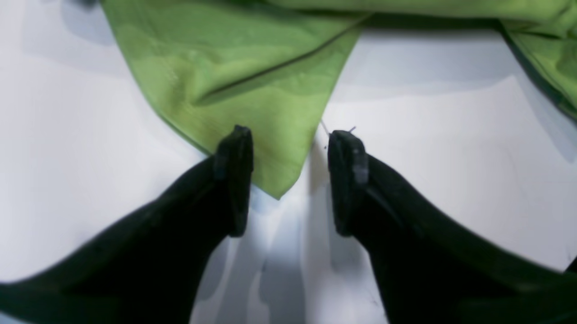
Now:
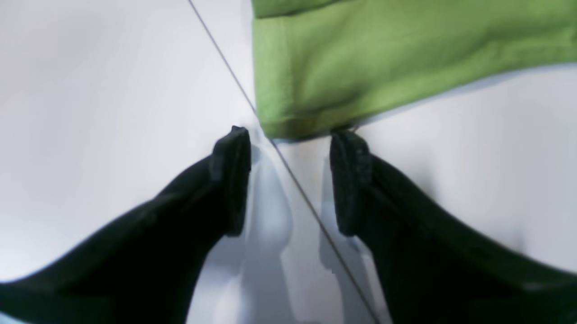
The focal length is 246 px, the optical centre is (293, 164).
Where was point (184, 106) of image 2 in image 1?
out of view
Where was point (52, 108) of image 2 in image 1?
out of view
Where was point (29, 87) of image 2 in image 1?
out of view
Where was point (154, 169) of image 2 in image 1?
out of view
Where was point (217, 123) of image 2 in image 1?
out of view
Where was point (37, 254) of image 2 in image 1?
out of view
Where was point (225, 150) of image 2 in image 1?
on the gripper
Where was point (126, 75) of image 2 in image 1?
out of view
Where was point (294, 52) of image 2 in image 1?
out of view
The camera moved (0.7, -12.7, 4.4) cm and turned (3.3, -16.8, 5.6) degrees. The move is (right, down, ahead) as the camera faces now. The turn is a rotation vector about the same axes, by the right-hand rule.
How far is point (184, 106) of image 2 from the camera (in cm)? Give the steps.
Same point in image 1: out of view, so can't triangulate
Depth by eye ≈ 15.2 cm
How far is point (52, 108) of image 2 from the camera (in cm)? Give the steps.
Same point in image 1: out of view, so can't triangulate
Depth by eye ≈ 17.5 cm
